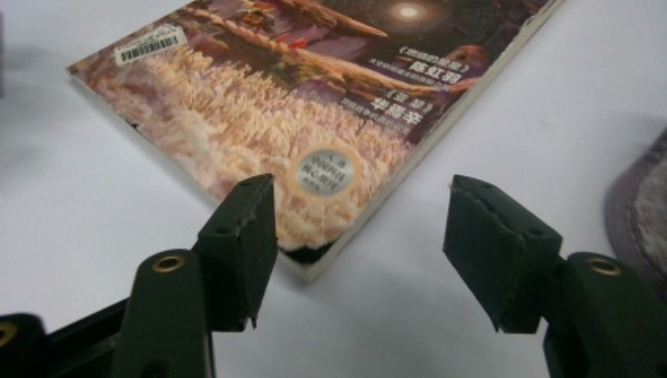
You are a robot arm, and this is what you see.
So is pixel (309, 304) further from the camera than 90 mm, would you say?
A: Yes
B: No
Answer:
A
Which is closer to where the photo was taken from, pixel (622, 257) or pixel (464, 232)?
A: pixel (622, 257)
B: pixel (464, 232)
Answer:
B
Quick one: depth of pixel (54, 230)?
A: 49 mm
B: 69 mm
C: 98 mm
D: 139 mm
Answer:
D
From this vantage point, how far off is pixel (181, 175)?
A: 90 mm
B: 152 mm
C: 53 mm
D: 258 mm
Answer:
B
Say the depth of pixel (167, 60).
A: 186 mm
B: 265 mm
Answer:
A
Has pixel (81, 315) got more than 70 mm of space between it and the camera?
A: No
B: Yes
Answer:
B
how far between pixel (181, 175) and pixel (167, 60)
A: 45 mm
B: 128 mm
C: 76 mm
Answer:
C
